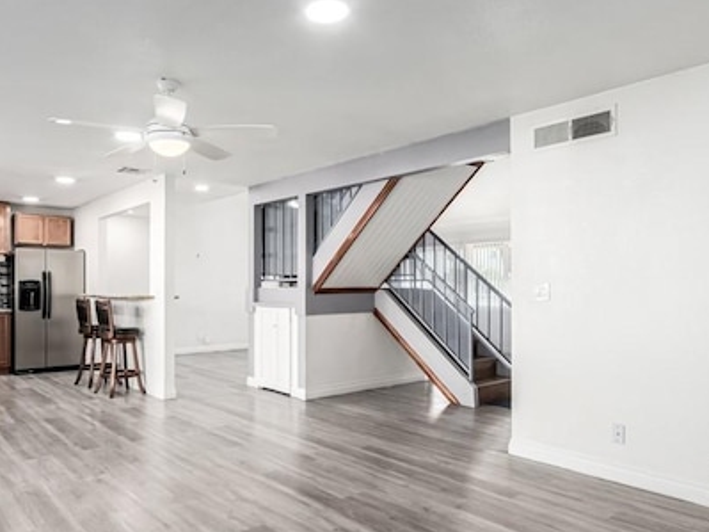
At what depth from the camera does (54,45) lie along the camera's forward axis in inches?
110

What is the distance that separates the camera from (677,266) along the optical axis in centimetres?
353

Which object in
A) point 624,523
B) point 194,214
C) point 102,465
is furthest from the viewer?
point 194,214

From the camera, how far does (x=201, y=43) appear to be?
9.36ft

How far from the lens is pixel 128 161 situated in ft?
17.8

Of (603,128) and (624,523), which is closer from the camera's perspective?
(624,523)

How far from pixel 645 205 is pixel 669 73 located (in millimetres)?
752

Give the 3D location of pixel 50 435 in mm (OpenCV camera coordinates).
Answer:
(-2506, 1392, 4426)

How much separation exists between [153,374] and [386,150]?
11.4ft

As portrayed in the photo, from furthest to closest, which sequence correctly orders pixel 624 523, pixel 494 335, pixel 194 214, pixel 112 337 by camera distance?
pixel 194 214
pixel 494 335
pixel 112 337
pixel 624 523

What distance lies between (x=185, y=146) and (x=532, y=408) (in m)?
2.97

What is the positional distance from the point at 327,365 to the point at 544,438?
280 centimetres

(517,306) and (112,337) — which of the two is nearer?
(517,306)

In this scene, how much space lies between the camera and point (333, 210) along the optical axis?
21.1 ft

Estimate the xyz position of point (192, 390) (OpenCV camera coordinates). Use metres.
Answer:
(-1.90, 1.46, 6.47)

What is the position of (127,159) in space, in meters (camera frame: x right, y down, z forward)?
(-2.20, -1.02, 5.35)

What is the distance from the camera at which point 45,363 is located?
7605 mm

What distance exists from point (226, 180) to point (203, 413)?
2745 mm

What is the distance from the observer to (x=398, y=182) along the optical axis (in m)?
5.75

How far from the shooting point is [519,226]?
4285 millimetres

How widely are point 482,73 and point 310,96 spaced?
3.48 feet

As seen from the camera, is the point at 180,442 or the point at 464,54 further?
the point at 180,442

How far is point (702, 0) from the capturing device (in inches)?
105
